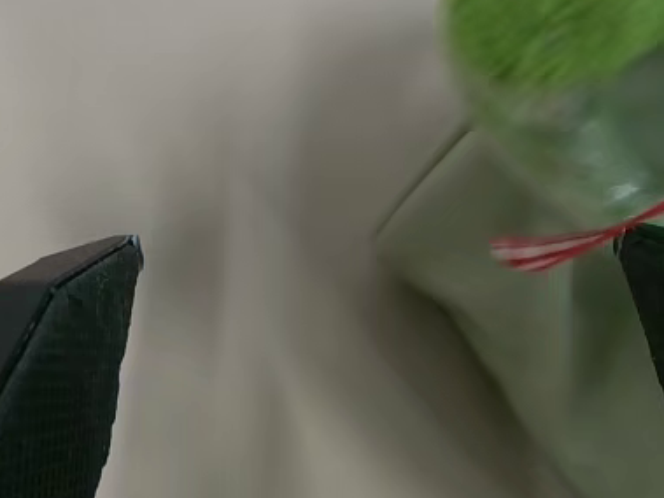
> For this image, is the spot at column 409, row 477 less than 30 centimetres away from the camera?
yes
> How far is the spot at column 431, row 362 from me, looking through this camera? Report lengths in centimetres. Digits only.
16.9
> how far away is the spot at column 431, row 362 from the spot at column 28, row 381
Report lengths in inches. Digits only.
4.6
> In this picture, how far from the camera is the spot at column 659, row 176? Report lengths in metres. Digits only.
0.098
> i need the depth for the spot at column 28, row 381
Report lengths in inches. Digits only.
2.6
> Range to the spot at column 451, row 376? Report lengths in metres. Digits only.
0.169
